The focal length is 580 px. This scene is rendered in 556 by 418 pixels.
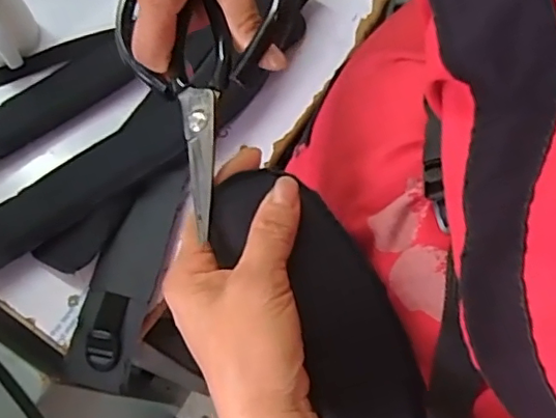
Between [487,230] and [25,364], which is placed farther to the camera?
[25,364]

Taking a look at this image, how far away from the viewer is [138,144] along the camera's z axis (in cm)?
59.4

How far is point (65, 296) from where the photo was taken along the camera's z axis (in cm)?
56.6

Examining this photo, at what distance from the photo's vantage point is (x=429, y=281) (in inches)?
11.17

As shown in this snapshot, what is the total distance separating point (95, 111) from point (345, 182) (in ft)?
1.294

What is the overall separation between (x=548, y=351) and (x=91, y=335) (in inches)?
17.32

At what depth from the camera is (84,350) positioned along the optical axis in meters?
0.538

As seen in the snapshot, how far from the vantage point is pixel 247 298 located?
0.262 meters

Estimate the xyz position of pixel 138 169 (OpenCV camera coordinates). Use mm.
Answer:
(-140, -39, 578)

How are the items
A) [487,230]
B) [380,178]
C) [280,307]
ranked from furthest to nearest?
1. [380,178]
2. [280,307]
3. [487,230]

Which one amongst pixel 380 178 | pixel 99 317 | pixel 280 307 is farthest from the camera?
pixel 99 317

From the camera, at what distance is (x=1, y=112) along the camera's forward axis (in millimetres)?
623

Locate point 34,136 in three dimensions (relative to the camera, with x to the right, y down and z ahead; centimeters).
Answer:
(-25.7, -7.6, 60.8)

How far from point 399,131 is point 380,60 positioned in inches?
1.91

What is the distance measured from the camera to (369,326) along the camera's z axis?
0.322 m

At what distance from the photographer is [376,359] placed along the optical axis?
1.043 feet

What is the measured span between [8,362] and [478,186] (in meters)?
0.497

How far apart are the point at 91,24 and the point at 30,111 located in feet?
0.450

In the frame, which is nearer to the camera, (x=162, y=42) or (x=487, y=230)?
(x=487, y=230)

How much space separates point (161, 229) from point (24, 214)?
0.436 feet

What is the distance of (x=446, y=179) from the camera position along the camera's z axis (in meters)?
0.248

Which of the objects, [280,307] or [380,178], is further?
[380,178]

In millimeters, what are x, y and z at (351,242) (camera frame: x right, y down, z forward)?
(41, 19, 321)
